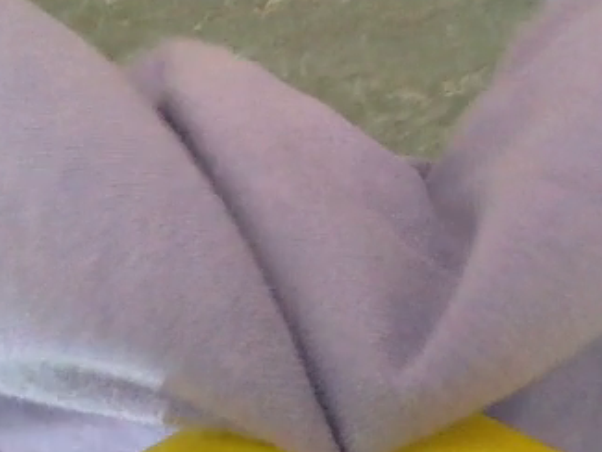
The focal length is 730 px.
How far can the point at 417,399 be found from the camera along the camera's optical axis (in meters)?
0.076

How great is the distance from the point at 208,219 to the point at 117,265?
12 mm

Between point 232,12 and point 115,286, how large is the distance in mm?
420

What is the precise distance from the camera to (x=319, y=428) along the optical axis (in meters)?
0.077

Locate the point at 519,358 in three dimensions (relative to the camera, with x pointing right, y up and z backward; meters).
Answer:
(0.025, -0.015, -0.082)

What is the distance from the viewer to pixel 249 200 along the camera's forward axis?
9.2cm

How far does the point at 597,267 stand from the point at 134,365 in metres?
0.055

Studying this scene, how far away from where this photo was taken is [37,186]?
85 millimetres

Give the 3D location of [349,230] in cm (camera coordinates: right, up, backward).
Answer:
(0.6, 0.0, -9.1)

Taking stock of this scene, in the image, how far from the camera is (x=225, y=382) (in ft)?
0.254

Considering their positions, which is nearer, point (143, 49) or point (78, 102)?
point (78, 102)

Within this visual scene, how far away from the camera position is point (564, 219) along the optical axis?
89 mm

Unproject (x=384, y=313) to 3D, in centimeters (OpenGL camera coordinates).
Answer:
(0.9, -1.0, -8.2)

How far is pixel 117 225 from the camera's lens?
3.32 inches

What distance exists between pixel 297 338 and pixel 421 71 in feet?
1.235

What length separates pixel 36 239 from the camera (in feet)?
0.273

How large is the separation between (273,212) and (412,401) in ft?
0.094

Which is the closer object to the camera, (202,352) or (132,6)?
(202,352)

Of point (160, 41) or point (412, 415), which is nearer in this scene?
point (412, 415)

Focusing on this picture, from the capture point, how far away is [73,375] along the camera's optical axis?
0.083 meters

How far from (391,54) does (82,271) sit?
385 mm
